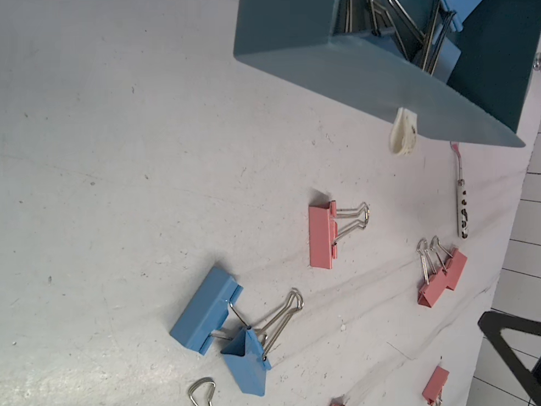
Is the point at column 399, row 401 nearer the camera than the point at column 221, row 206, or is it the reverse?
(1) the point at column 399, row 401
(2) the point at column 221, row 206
2

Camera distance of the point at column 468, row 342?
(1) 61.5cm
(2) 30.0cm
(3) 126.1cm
1

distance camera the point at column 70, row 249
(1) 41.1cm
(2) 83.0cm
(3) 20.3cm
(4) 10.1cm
3

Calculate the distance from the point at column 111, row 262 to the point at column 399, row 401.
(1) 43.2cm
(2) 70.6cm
1

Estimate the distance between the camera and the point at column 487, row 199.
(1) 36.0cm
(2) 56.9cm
2

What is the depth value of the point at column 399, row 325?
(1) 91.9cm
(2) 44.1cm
2

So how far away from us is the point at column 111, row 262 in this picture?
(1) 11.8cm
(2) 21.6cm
2

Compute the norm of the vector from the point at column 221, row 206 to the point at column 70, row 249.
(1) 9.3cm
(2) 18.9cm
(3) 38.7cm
1

